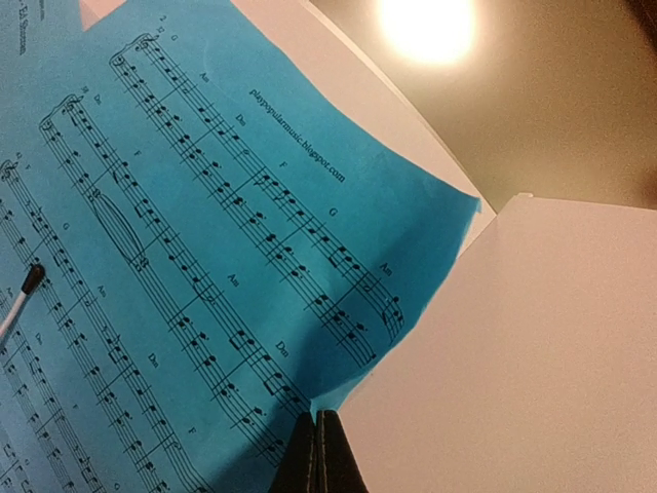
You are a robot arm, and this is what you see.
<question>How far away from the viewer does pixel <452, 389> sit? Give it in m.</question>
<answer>0.338m.</answer>
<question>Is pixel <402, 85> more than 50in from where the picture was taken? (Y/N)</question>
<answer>N.</answer>
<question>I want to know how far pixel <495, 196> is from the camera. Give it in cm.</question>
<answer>53.1cm.</answer>
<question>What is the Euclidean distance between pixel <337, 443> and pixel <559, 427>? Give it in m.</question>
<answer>0.241m.</answer>
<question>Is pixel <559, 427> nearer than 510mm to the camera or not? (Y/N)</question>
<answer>Y.</answer>
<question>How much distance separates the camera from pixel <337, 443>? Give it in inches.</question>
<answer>2.9in.</answer>
